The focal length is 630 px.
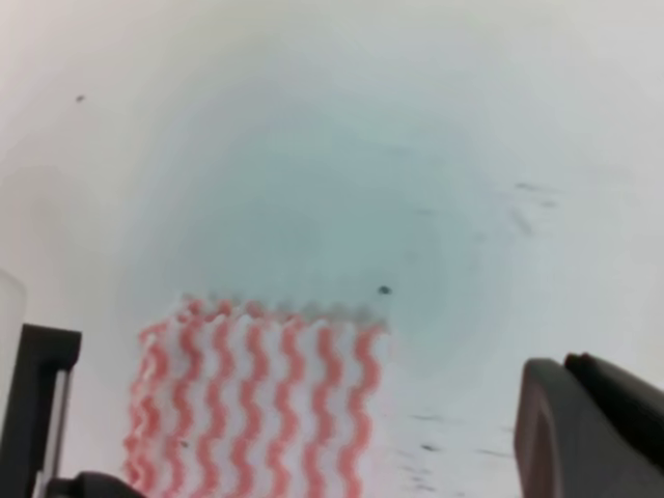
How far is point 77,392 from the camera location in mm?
267

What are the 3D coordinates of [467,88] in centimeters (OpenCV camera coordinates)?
(6.0, -7.4, 26.1)

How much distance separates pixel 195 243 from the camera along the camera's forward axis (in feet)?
0.887

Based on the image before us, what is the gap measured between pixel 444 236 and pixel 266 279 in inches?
2.96

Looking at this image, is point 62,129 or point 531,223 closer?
point 531,223

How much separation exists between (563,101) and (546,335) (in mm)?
94

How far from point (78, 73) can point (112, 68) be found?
0.054 ft

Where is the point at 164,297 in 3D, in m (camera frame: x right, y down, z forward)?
(-0.066, 0.012, 0.268)

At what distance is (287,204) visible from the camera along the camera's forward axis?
10.49 inches

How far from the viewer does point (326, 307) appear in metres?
0.257

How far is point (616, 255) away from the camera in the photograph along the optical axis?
243mm

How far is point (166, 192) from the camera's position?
0.905 ft

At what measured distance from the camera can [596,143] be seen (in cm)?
25.0

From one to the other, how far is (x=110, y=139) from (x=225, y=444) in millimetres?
143

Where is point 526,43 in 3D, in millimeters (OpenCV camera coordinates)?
(84, -92, 260)

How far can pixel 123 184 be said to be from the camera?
11.00 inches

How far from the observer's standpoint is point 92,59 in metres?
0.290

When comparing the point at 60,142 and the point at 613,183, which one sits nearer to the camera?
the point at 613,183

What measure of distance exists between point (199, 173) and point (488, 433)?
6.27 inches

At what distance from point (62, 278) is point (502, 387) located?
18.9 cm
